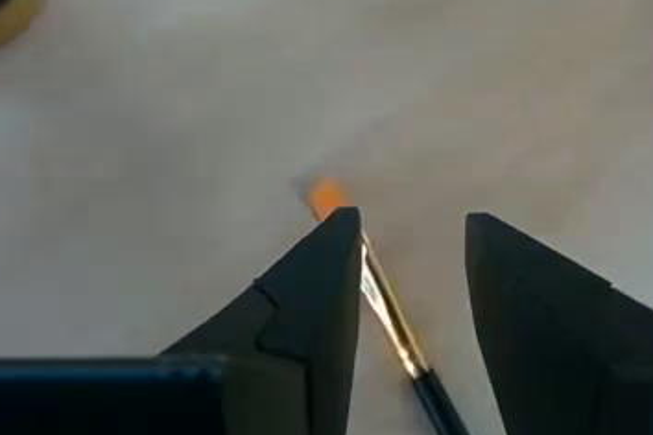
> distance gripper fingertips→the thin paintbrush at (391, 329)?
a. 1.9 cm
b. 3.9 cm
b. 3.9 cm
